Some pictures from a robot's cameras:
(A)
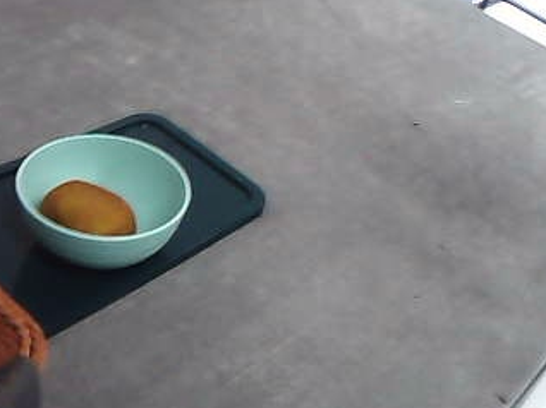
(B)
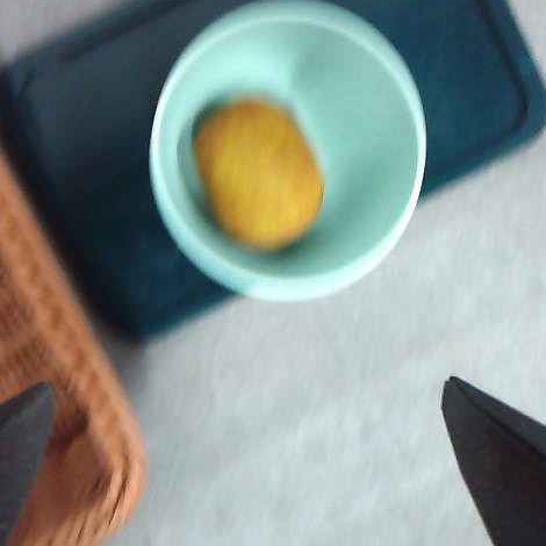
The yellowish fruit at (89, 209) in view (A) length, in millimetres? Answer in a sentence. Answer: At full length, the yellowish fruit at (89, 209) in view (A) measures close to 65 mm.
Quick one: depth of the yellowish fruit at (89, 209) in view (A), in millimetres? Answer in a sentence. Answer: The camera's distance to the yellowish fruit at (89, 209) in view (A) comes out to 549 mm.
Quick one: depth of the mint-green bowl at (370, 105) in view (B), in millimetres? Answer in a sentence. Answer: The mint-green bowl at (370, 105) in view (B) has a depth from the camera of 256 mm.
